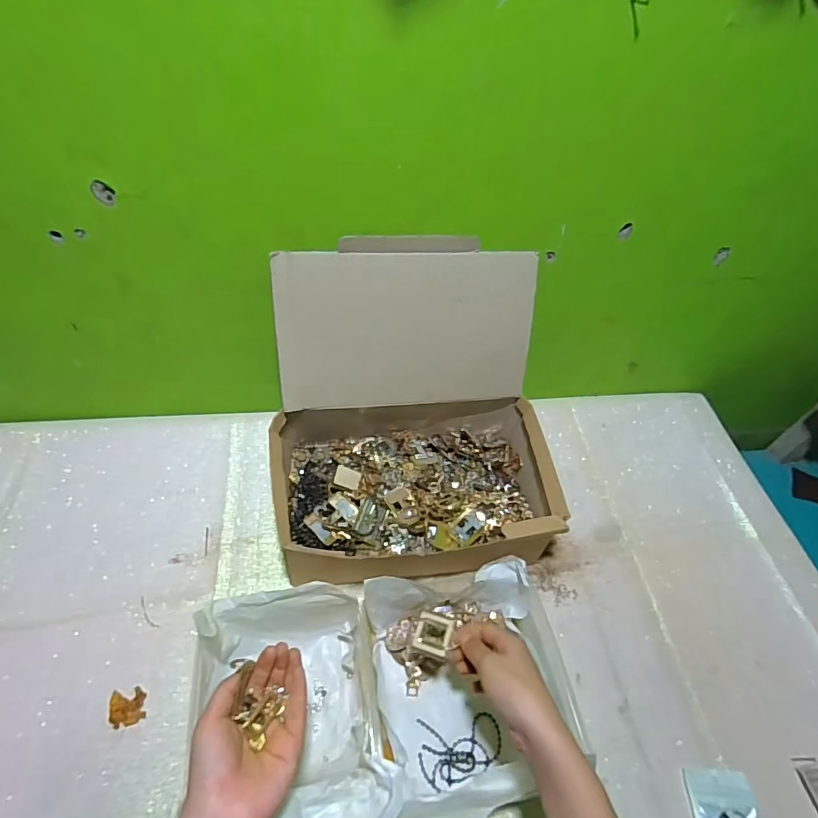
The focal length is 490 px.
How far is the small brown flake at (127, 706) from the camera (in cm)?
49.2
